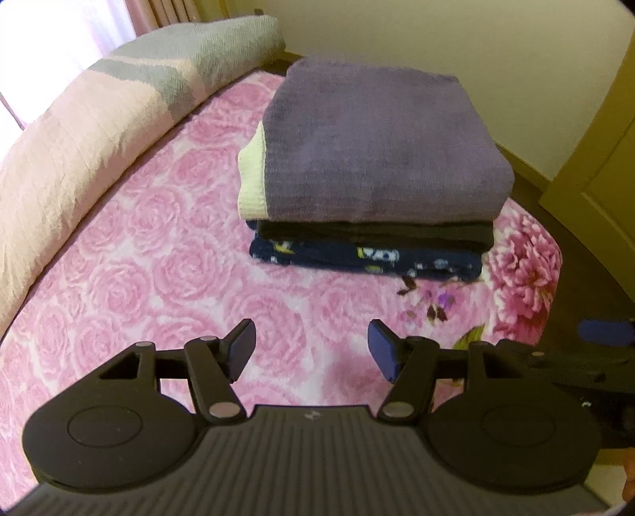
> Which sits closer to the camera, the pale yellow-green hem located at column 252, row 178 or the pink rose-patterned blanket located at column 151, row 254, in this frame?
The pale yellow-green hem.
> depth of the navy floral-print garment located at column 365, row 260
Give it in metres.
0.36 metres.
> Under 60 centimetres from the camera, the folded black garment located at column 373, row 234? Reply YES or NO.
YES.
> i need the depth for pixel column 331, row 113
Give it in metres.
0.29 metres.
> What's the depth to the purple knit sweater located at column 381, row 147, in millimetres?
264 millimetres.
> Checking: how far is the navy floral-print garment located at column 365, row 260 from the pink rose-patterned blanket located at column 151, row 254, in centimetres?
36 centimetres.
